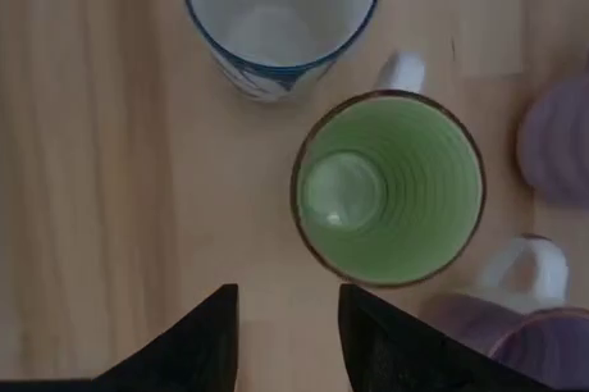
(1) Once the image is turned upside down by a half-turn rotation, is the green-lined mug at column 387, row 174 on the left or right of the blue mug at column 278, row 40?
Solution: left
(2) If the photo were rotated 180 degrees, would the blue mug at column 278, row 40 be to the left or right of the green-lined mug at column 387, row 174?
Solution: right
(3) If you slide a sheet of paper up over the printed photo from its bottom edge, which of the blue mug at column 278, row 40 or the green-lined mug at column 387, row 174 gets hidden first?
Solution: the green-lined mug
